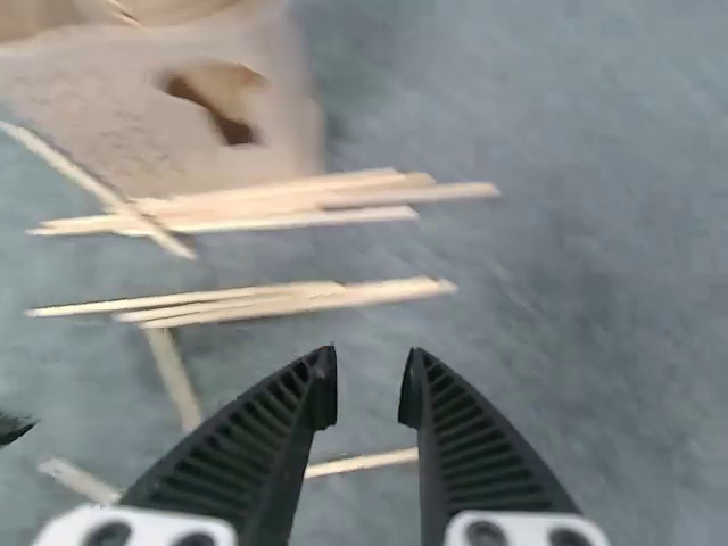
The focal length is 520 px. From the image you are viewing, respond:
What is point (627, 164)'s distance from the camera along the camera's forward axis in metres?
0.324

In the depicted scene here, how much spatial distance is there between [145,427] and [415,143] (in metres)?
0.244

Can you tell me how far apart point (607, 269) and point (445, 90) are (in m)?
0.155

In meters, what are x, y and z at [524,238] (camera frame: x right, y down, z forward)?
(0.102, -0.019, 0.319)

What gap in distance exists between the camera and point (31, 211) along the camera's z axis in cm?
35.4

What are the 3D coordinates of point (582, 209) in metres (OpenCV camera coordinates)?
(0.138, -0.036, 0.320)

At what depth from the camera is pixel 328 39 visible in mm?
365

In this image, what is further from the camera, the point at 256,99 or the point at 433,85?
the point at 433,85

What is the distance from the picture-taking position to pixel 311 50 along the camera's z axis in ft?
1.194

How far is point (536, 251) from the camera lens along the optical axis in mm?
316

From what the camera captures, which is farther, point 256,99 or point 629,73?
point 629,73

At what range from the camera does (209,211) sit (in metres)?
0.340

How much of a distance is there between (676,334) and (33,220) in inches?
16.26

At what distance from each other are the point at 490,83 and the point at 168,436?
301 mm

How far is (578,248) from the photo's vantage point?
1.031 feet

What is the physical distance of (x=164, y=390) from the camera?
314mm

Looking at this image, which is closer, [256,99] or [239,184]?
[256,99]

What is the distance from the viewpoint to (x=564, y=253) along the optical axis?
1.031 ft

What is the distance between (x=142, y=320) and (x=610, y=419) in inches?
11.18

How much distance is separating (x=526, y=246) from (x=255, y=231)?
171mm

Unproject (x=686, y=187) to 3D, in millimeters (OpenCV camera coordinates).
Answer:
(200, -50, 317)
